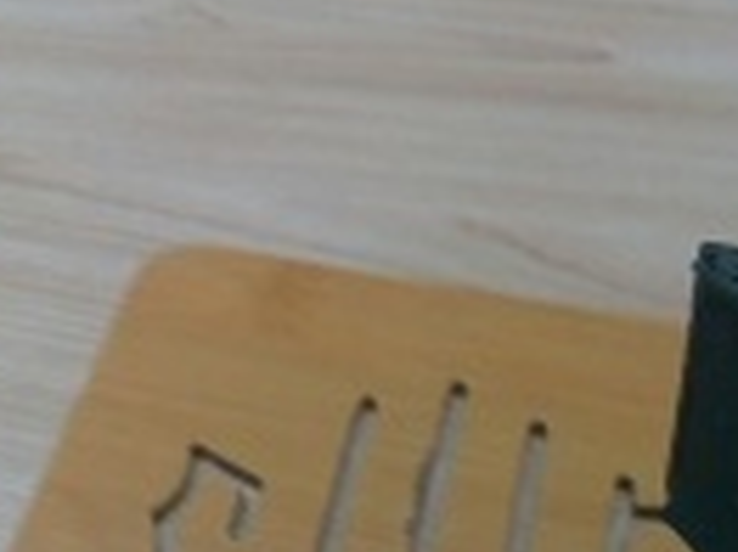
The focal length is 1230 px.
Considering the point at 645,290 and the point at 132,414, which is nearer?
the point at 132,414

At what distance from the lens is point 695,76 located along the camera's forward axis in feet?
0.93

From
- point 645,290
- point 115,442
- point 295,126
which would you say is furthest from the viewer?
point 295,126

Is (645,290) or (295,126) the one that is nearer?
(645,290)

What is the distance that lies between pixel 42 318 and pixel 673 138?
138mm

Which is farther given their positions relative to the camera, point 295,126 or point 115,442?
point 295,126

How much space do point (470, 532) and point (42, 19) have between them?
0.17 meters

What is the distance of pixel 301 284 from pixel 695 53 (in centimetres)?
11.1

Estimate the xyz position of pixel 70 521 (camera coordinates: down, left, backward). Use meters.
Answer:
(0.043, 0.052, -0.209)

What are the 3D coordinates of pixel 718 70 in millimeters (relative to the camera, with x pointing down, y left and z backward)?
(-46, -76, -284)

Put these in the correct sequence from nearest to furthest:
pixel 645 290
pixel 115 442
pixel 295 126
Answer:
1. pixel 115 442
2. pixel 645 290
3. pixel 295 126

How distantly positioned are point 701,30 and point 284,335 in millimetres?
128

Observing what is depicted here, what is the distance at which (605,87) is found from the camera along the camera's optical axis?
0.28 metres

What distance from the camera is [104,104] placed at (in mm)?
282

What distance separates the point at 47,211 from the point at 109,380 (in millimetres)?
51

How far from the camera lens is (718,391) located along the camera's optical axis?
9.7 cm

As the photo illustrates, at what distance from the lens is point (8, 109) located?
0.28 meters

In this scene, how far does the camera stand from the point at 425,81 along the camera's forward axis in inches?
11.17

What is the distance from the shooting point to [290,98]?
281 mm

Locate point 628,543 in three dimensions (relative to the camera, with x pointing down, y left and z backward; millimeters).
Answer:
(44, -41, -208)

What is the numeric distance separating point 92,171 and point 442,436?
10.1cm

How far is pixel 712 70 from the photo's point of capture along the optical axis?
0.931ft

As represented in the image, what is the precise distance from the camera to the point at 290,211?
0.26m
